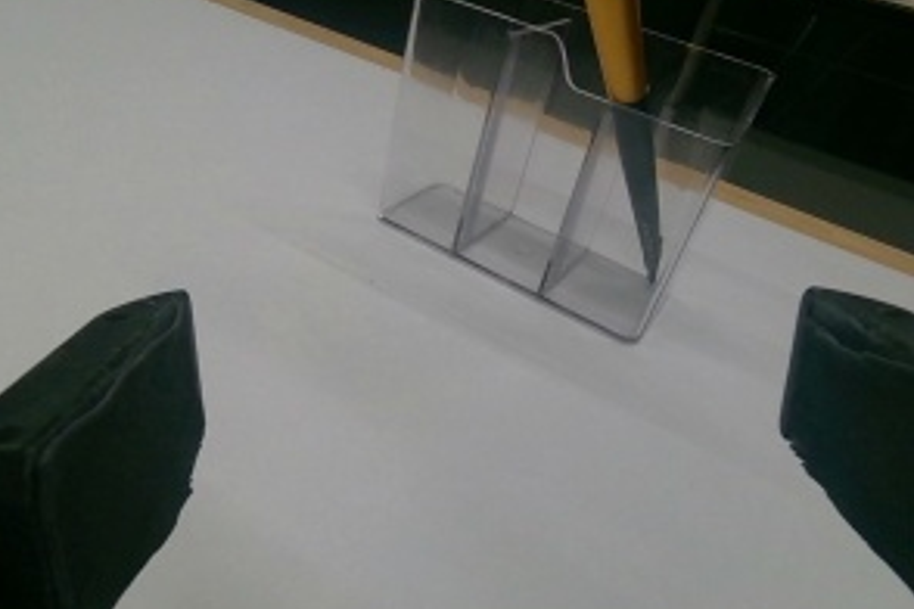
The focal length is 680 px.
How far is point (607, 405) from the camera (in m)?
0.235
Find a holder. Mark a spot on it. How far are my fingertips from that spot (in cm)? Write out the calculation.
Where the fingertips would meet: at (484, 315), depth ≈ 11.2 cm
Holder: at (554, 181), depth ≈ 25.4 cm
Ahead = object depth - fingertip depth = 25.4 - 11.2 = 14.2 cm
Right of the fingertips ≈ 3.8 cm
Down from the fingertips ≈ -4.2 cm
Total distance = sqrt(ahead^2 + right^2 + down^2) = sqrt(14.2^2 + 3.8^2 + (-4.2)^2) = 15.3 cm
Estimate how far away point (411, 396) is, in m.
0.219
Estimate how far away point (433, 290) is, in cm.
27.2
